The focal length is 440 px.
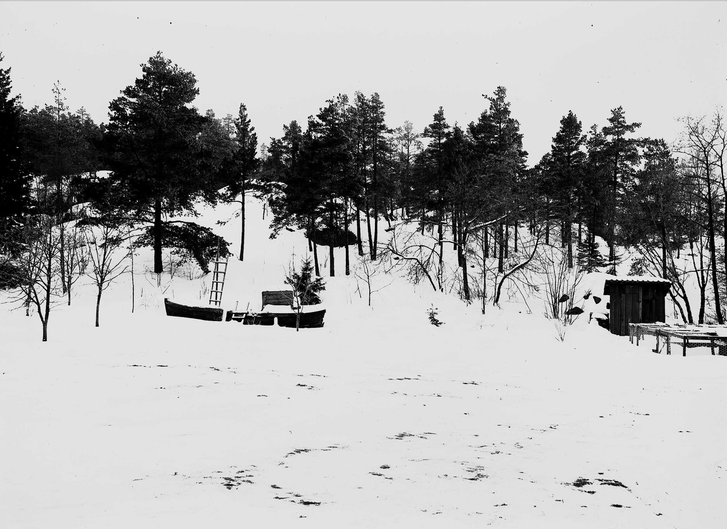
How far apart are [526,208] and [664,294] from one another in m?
11.4

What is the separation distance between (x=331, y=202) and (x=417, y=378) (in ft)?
68.5

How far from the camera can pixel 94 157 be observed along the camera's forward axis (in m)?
50.7

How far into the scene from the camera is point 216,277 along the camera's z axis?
2178cm

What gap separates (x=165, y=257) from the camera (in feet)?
96.1

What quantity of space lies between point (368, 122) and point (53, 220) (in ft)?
81.3

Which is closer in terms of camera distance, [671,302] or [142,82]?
[142,82]

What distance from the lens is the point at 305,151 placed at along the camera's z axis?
29500 millimetres

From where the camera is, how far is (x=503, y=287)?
1180 inches

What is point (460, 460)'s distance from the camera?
16.5 ft

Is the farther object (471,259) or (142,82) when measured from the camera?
(471,259)

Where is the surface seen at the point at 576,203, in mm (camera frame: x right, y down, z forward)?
(17632, -5066, 36031)

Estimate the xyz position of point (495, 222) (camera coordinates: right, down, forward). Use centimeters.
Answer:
(810, -259, 2662)

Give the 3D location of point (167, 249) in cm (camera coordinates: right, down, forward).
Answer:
(-1409, -109, 3128)

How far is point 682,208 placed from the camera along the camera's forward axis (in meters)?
26.1

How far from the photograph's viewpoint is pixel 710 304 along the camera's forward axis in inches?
1176

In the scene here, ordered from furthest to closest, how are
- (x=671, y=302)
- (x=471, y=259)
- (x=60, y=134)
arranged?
1. (x=60, y=134)
2. (x=471, y=259)
3. (x=671, y=302)

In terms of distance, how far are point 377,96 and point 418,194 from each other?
953 cm

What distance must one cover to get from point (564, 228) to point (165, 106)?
30.6 metres

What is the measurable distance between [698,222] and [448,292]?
1430 centimetres

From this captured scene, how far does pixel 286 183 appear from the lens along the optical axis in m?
30.7

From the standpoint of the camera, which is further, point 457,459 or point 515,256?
point 515,256

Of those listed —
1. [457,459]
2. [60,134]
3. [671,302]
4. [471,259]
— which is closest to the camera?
[457,459]
